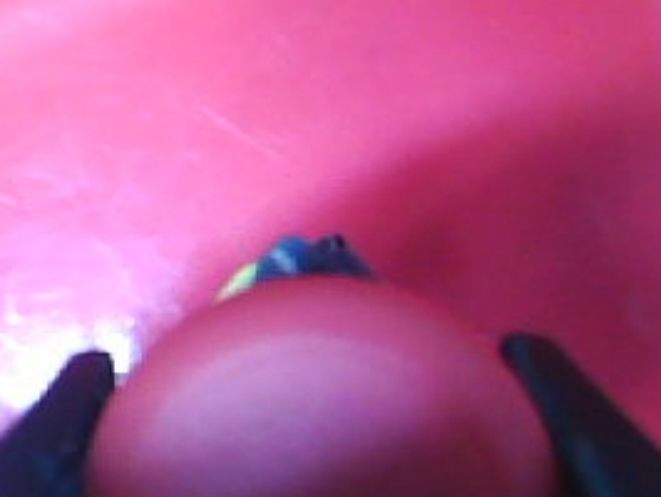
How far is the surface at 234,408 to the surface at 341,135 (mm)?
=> 102 mm
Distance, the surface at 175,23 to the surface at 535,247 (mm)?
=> 65 mm
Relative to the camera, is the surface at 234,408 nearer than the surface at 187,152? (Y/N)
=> Y
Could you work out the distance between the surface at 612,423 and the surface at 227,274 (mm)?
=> 97 mm
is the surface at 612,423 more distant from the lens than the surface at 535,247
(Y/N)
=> N
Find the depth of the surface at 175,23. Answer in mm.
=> 186 mm
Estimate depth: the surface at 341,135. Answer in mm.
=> 187 mm
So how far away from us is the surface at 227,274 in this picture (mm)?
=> 187 mm
